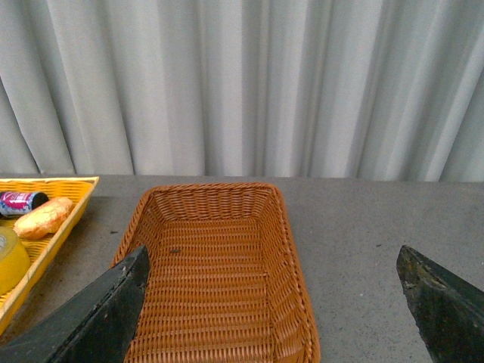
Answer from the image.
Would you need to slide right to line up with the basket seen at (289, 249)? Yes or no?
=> Yes.
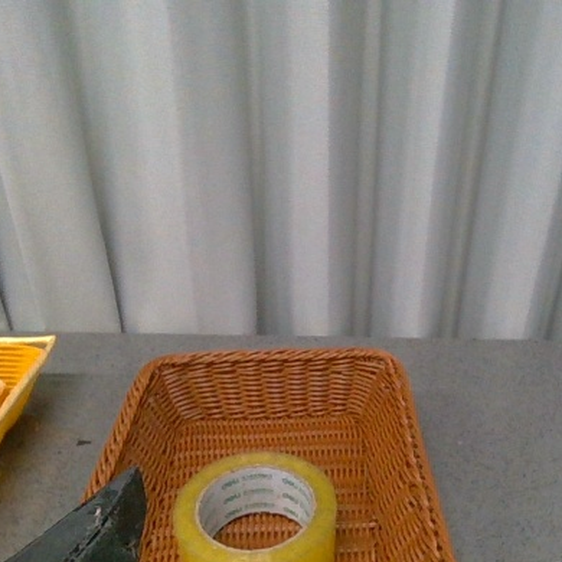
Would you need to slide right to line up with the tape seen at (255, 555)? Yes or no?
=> No.
